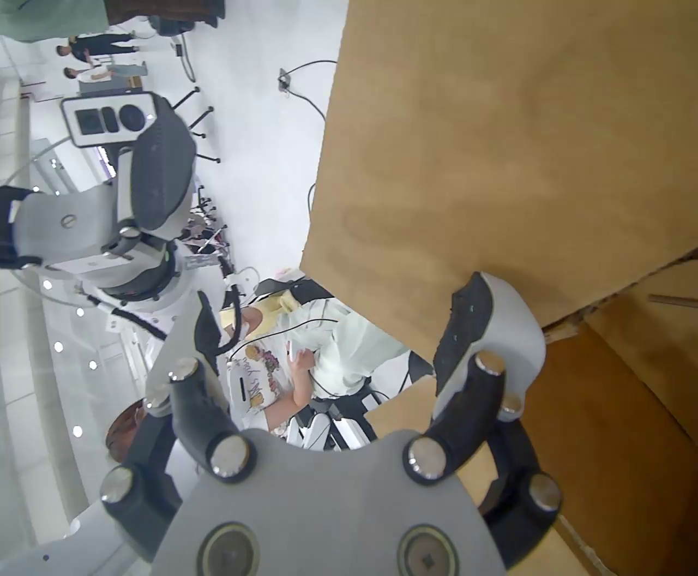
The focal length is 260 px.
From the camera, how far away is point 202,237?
13.304 feet

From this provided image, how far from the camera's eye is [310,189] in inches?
67.28

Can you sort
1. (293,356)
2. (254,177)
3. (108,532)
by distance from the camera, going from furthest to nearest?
(254,177), (293,356), (108,532)

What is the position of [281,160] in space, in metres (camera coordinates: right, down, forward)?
(-0.416, -0.874, 1.885)

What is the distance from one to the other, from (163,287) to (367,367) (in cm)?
60.5

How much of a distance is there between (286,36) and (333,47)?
451mm

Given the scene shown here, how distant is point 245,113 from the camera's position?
2.114 m

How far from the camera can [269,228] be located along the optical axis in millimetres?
2459

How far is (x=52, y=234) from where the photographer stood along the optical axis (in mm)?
137

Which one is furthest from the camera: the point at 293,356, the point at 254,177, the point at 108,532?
the point at 254,177

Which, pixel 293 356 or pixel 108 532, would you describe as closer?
pixel 108 532

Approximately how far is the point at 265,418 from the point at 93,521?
72.7 centimetres

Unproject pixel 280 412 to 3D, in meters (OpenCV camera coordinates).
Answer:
(-0.225, 0.511, 0.994)

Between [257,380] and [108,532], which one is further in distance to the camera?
[257,380]

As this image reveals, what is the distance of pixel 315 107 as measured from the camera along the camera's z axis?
1368 mm

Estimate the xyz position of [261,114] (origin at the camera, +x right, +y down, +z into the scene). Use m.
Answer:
(-0.571, -1.232, 1.891)

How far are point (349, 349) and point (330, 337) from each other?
13.7 cm

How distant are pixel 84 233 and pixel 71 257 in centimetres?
1.8

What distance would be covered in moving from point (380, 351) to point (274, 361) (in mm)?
478

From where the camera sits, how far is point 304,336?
0.877 metres

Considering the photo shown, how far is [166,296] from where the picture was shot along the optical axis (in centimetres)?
22.8

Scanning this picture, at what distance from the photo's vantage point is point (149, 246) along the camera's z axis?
0.540ft
